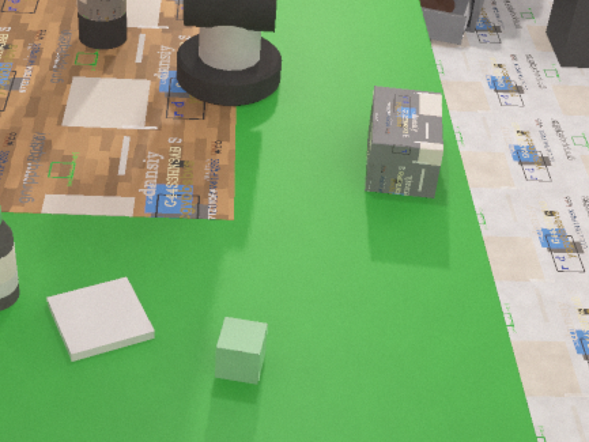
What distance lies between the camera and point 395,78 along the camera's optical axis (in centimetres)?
134.8

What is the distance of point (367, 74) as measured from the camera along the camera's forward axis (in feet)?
4.432

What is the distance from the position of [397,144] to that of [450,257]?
13.0 cm

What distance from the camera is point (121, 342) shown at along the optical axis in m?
0.965

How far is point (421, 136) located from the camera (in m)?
1.142

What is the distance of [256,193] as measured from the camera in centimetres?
115.1

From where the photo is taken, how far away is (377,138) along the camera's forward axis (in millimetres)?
1134

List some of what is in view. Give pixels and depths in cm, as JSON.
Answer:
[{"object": "block", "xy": [241, 350], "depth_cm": 92.5}, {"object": "box", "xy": [404, 142], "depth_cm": 113.2}]

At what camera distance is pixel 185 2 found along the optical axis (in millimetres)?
1200

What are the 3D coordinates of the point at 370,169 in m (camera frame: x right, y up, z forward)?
(0.080, 0.054, 1.149)

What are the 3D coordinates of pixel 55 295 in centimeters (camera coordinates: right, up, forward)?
(-21.8, -6.8, 100.0)

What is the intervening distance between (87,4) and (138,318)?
49.0 cm

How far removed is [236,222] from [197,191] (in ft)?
0.206

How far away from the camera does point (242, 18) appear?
3.985 ft
